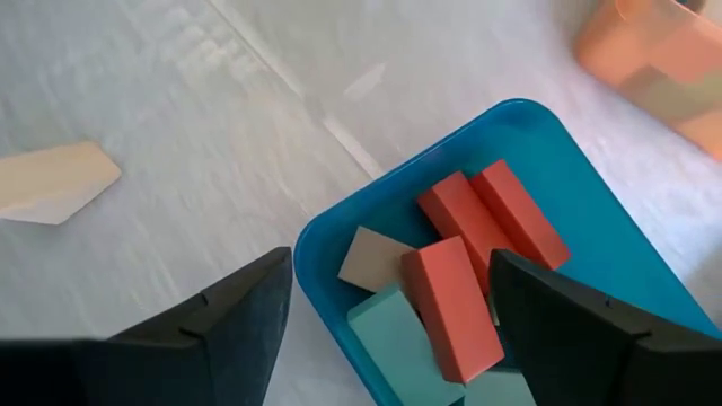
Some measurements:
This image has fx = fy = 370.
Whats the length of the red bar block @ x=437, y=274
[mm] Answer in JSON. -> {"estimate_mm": 60}
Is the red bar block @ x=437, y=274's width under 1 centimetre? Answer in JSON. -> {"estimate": false}
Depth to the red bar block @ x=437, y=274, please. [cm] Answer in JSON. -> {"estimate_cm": 16.4}
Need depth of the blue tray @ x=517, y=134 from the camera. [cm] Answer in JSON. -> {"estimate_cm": 17.1}
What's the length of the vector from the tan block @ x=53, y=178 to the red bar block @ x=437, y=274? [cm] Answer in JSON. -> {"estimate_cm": 19.5}
